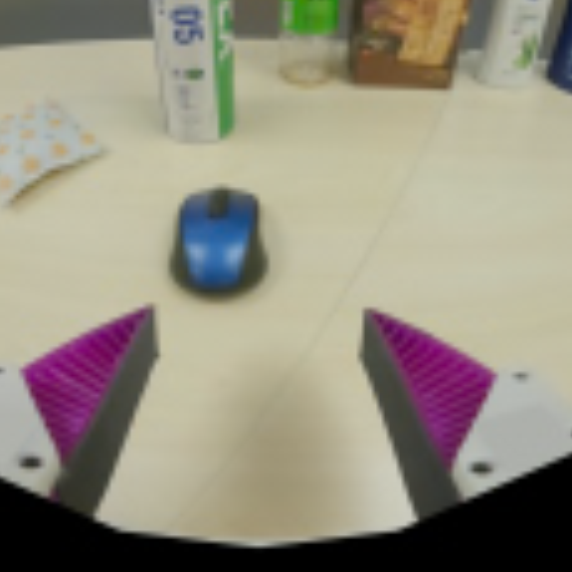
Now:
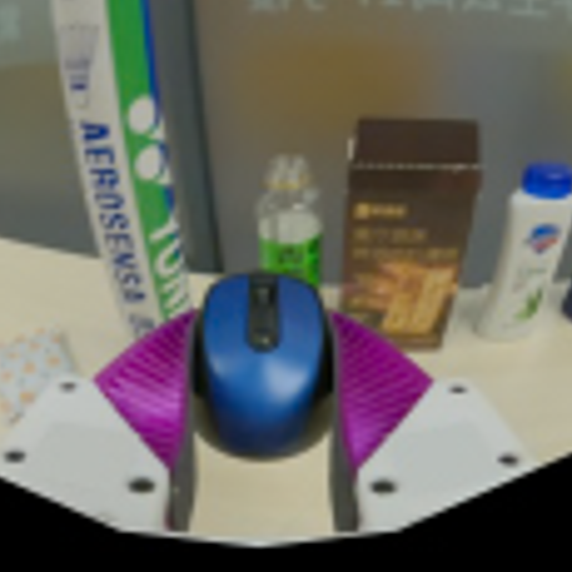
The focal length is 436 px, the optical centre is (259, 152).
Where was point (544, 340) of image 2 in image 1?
[537, 98]
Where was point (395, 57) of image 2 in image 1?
out of view
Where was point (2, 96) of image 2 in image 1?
out of view
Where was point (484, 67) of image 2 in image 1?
out of view
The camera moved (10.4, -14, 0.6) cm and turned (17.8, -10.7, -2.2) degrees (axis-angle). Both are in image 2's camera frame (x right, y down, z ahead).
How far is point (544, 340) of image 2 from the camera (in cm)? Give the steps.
Match in image 1: (537, 98)
Lens distortion: too large to triangulate
Depth ≈ 38.4 cm
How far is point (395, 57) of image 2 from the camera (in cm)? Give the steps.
Match in image 1: out of view, so can't triangulate
Depth ≈ 52.3 cm
